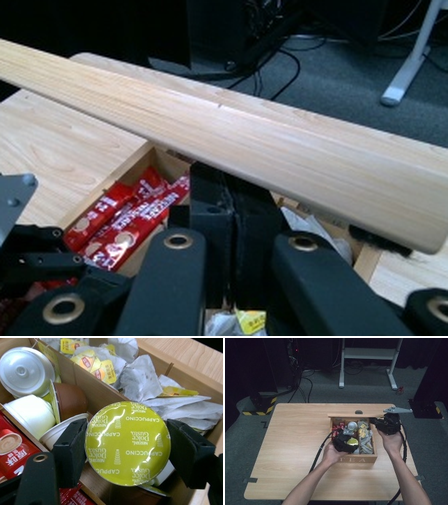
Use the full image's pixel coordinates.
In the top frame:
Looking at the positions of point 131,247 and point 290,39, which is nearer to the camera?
point 131,247

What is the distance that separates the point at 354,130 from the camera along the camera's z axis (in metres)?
0.445

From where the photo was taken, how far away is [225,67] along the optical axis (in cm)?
176.7

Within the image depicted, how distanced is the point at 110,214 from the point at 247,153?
0.234m

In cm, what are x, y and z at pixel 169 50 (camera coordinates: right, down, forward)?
(-26.1, -56.2, 164.6)

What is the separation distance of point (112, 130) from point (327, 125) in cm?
29.1

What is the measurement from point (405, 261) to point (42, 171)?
1.389ft

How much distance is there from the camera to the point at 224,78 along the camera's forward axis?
170.8 centimetres

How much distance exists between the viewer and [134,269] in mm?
261

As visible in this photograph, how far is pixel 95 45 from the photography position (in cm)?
130.4

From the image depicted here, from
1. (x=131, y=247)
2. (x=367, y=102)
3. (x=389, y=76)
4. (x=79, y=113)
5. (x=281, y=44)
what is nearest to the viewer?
(x=131, y=247)

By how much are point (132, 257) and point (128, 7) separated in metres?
1.386

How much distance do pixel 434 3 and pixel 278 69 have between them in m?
0.649

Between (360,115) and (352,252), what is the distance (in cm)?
129.3

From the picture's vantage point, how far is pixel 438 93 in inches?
59.21

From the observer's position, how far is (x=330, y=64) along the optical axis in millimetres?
1717

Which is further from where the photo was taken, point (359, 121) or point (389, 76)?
point (389, 76)

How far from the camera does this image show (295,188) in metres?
0.070

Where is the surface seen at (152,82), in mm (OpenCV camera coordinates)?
(-119, -141, 564)

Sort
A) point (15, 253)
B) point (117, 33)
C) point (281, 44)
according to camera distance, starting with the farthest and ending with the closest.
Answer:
point (281, 44), point (117, 33), point (15, 253)

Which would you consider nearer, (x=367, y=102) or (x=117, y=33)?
(x=117, y=33)

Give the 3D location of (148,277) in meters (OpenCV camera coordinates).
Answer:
(-0.013, 0.020, 0.060)

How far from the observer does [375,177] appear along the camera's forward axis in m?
0.065
